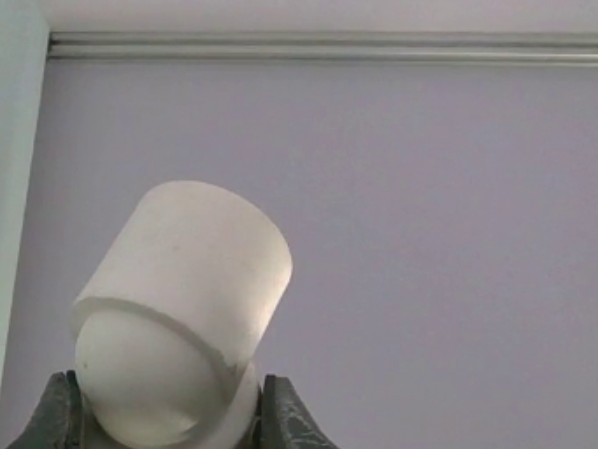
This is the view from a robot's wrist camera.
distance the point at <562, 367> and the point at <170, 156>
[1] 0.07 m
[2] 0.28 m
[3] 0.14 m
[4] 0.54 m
[4]
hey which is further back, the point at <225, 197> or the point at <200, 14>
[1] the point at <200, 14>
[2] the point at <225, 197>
[1]
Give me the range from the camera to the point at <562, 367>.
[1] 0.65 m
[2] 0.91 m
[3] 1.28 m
[2]
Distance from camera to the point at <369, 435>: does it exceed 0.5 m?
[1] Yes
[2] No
[1]
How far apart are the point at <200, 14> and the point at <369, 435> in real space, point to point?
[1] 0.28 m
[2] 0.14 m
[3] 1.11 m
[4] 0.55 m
[4]
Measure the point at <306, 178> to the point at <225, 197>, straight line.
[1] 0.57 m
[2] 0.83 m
[2]
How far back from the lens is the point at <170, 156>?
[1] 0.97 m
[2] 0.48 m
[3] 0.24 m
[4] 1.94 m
[1]
